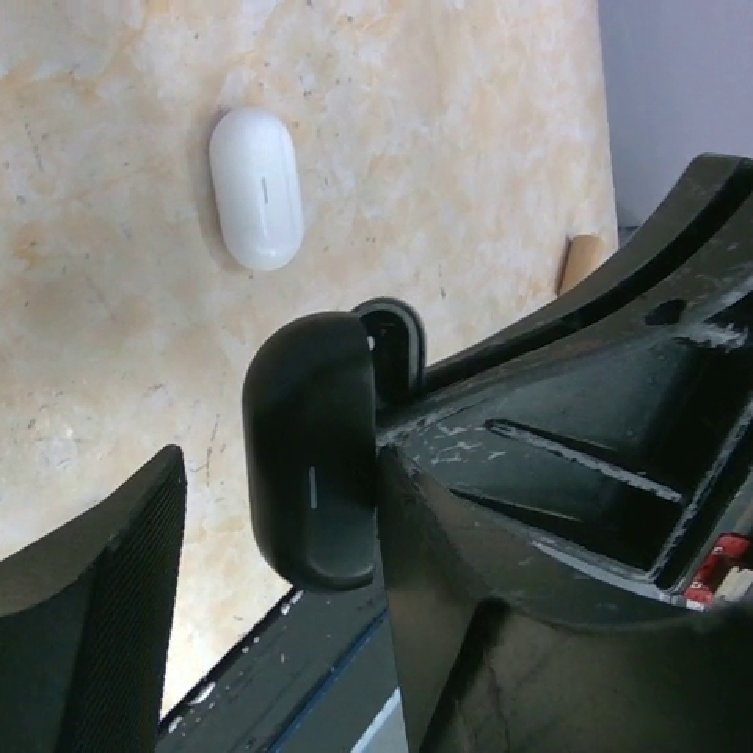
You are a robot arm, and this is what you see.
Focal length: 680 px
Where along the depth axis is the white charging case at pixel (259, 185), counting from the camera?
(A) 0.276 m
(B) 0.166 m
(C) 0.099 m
A
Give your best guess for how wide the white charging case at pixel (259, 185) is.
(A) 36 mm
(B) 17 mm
A
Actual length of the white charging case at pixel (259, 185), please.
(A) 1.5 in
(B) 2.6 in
B
